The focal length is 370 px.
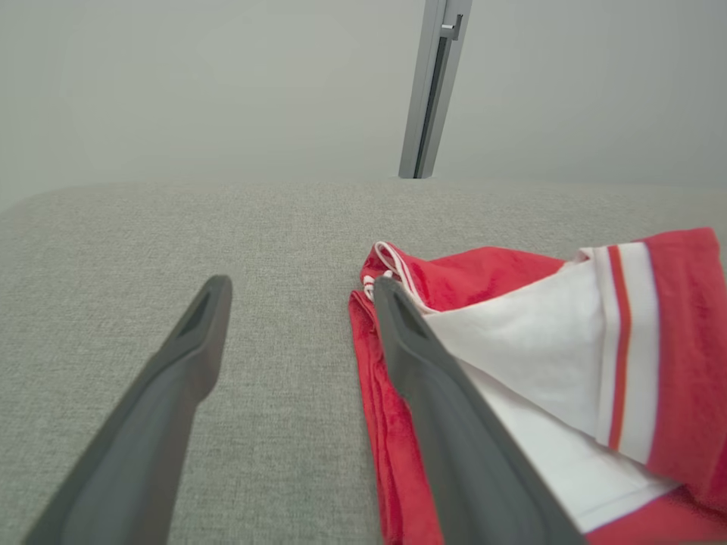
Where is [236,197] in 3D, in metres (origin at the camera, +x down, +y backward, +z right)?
(-0.074, -0.354, -0.126)

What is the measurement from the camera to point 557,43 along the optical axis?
0.600 metres

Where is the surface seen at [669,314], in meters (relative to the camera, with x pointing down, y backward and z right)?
(0.015, -0.143, 0.108)

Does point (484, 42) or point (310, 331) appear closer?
point (310, 331)

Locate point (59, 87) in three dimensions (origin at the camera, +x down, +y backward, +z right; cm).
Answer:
(-31.6, -54.7, -51.3)

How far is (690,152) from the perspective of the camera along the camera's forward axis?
0.727m

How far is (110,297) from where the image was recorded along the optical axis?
22.4 cm

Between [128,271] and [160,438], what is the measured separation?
0.228 metres

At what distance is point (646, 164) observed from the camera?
0.738 metres

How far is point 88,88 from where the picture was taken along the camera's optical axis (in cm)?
55.3

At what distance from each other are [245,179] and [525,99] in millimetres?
510

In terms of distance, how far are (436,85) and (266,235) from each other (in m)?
0.491

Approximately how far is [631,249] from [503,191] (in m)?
0.250

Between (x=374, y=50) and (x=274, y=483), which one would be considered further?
(x=374, y=50)

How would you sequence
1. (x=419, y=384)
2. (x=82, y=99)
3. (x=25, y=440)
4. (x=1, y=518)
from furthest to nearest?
1. (x=82, y=99)
2. (x=25, y=440)
3. (x=1, y=518)
4. (x=419, y=384)

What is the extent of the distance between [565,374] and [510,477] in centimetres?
11.7

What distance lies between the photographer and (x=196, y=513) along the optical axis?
13.9cm

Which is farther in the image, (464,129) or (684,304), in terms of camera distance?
(464,129)

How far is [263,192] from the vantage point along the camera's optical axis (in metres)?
0.364

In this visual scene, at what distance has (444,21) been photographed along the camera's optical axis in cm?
57.1

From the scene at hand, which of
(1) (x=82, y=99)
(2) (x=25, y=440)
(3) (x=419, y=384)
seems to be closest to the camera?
(3) (x=419, y=384)

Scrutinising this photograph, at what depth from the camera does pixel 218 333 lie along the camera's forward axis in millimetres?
84

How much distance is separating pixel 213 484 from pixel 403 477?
77mm
